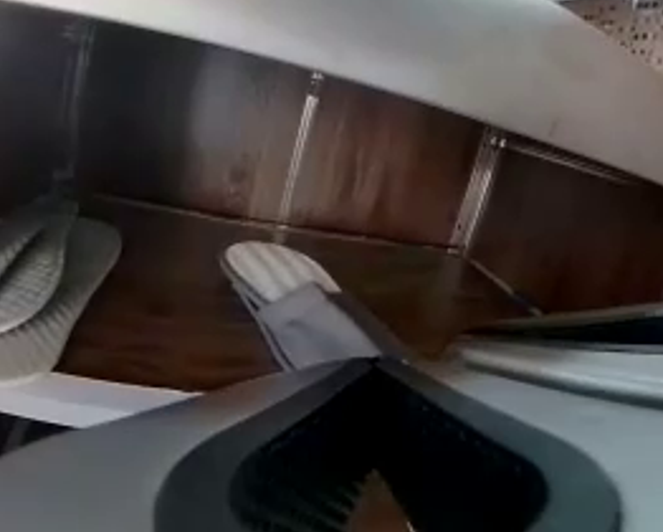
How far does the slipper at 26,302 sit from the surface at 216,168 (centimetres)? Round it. 36 centimetres
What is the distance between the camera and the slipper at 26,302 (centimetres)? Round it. 26 centimetres
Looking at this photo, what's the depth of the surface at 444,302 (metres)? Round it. 0.52 metres
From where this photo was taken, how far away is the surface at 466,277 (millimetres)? 628 millimetres
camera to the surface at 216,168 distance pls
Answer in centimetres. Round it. 57 centimetres
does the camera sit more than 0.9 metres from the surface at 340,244 nope
